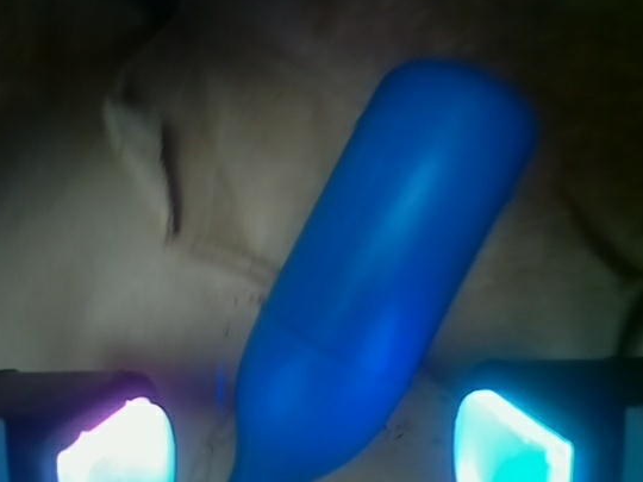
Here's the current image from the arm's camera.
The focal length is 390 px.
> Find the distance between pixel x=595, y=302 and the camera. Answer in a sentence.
The z-distance from the camera to pixel x=595, y=302 is 107 mm.
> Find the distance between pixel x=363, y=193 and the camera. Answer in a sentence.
The z-distance from the camera to pixel x=363, y=193 is 73 mm.
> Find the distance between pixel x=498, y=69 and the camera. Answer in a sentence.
The z-distance from the camera to pixel x=498, y=69 is 93 mm.
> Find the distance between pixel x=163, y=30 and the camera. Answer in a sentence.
The z-distance from the camera to pixel x=163, y=30 is 96 mm.
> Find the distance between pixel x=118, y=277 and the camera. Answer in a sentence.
The z-distance from the camera to pixel x=118, y=277 is 93 mm.
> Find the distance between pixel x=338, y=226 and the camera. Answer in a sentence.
The z-distance from the camera to pixel x=338, y=226 is 73 mm.
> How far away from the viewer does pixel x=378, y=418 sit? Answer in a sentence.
The camera depth at pixel x=378, y=418 is 73 mm.
